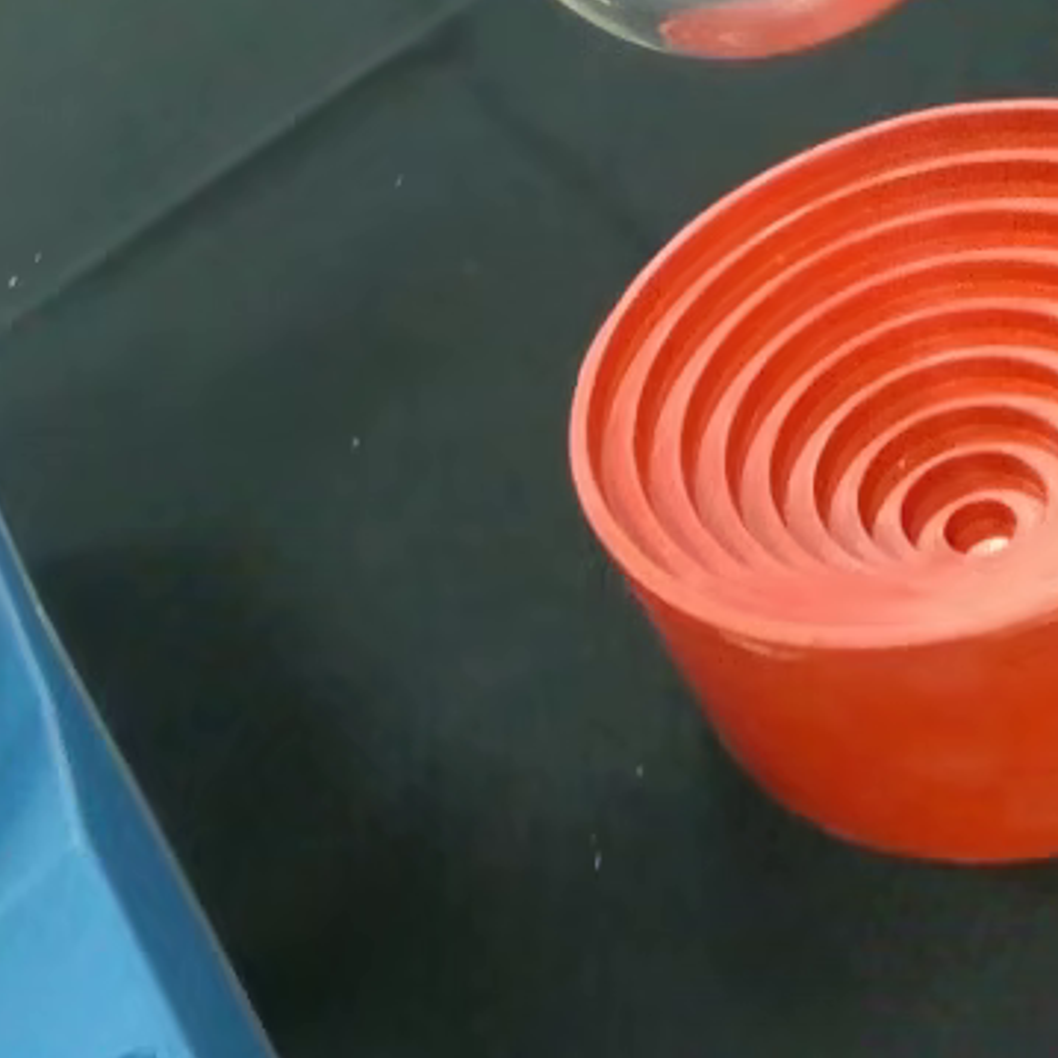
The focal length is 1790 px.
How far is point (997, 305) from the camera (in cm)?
25.4
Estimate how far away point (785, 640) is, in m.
0.209
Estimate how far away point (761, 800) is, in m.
0.254
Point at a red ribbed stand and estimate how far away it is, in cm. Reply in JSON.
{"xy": [950, 440], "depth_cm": 26.1}
